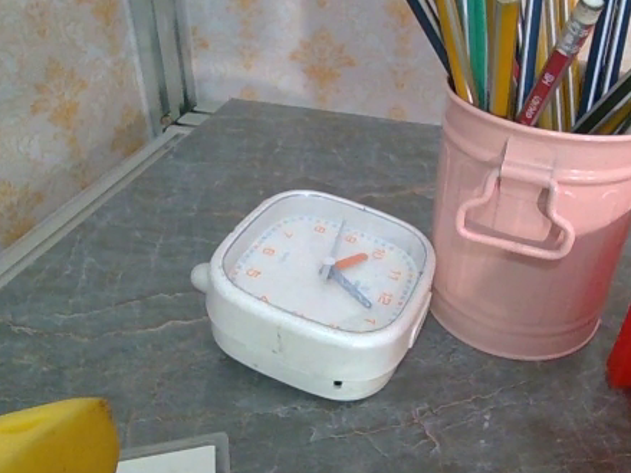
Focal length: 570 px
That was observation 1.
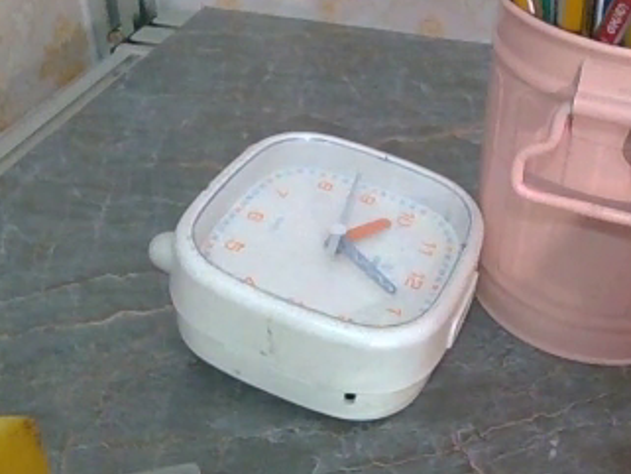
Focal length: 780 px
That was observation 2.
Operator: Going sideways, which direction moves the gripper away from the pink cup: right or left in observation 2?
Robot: left
